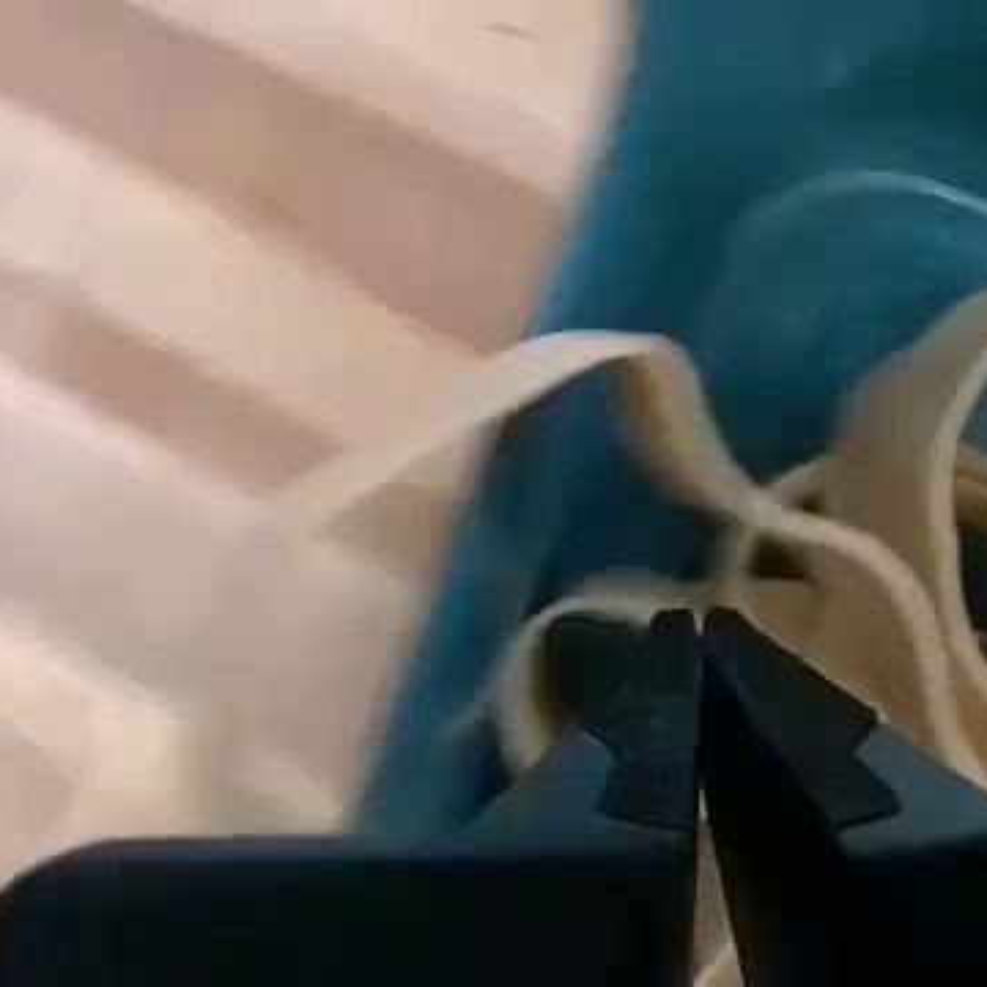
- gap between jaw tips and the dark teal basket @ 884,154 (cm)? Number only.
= 10.7
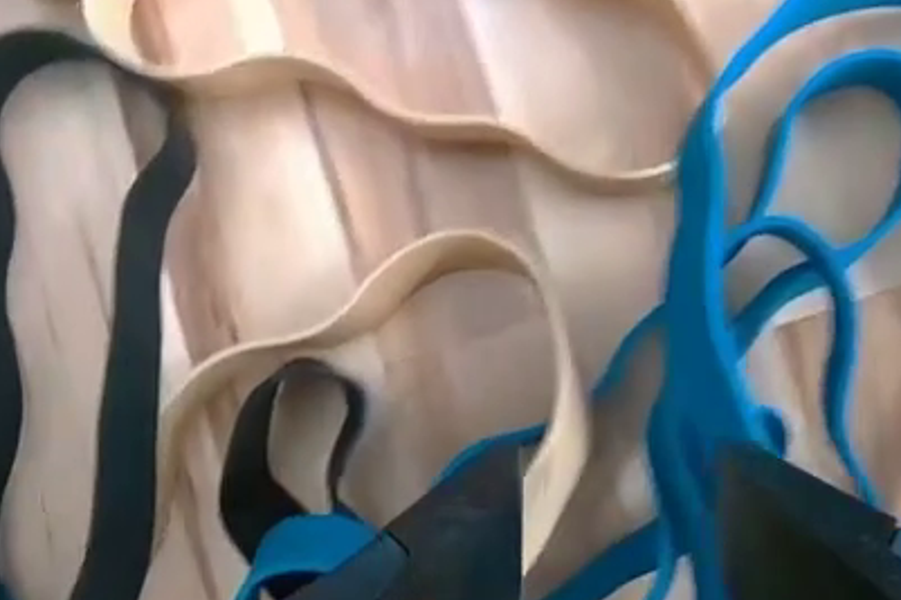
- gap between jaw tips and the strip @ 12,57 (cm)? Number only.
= 17.7
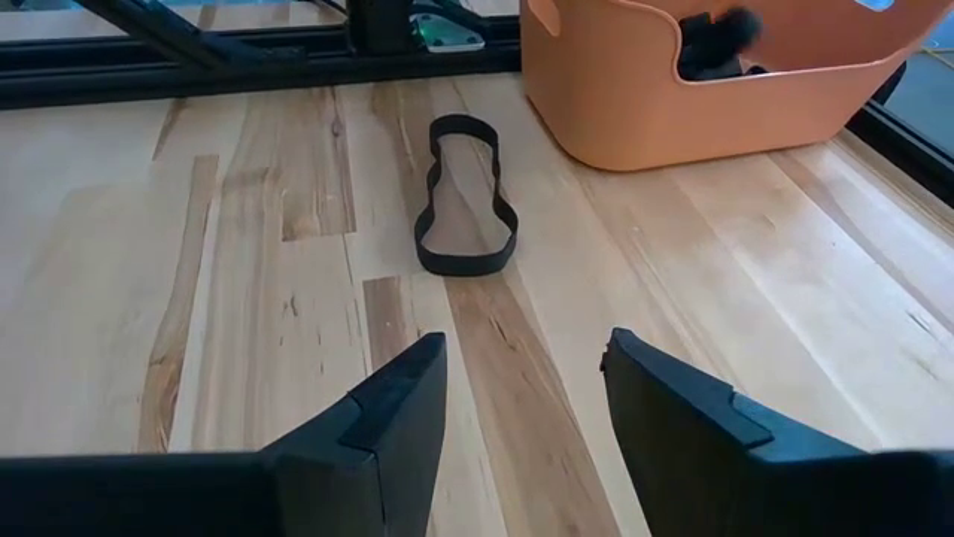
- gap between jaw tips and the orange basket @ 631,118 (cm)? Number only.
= 23.6
